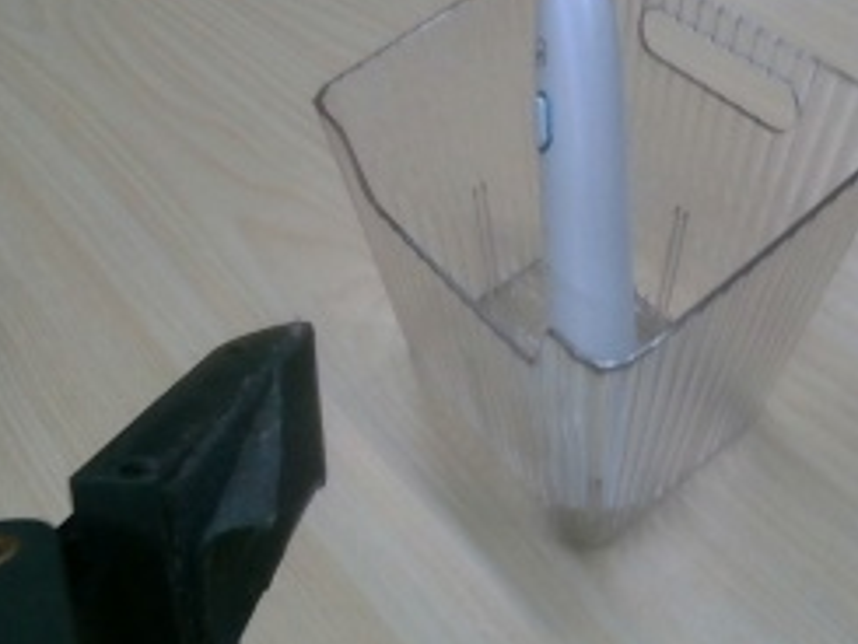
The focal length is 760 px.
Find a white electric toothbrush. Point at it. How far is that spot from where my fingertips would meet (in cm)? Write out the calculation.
Where the fingertips would meet: pixel (598, 355), depth ≈ 11.2 cm
White electric toothbrush: pixel (579, 57), depth ≈ 19.2 cm
Ahead = object depth − fingertip depth = 19.2 − 11.2 = 8.0 cm
Right of the fingertips ≈ 0.2 cm
Down from the fingertips ≈ -7.0 cm
Distance = √(ahead² + right² + down²) = √(8.0² + 0.2² + (-7.0)²) = 10.6 cm
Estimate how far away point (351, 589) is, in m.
0.217
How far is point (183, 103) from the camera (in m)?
0.350
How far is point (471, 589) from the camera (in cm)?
21.6
